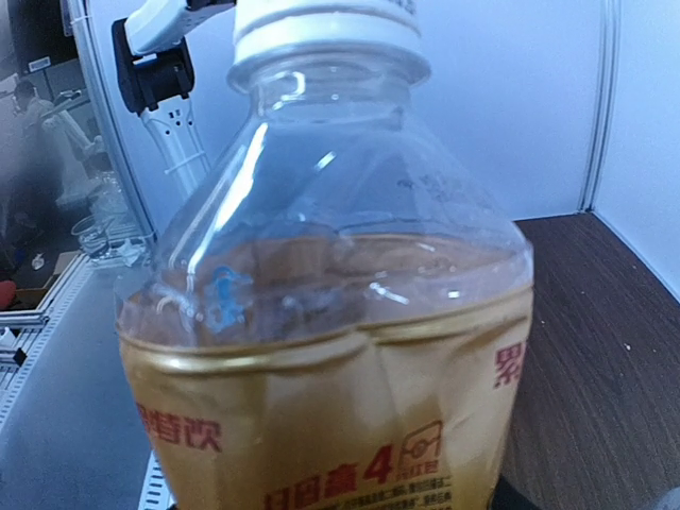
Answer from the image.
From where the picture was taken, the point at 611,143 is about 61cm away.
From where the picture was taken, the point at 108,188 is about 92cm away.
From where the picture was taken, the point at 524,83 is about 58cm away.
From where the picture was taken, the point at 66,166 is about 100cm away.
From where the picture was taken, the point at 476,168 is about 67cm away.
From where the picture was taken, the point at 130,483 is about 32cm away.
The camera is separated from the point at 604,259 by 55cm.
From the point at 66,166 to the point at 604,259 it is 158cm.
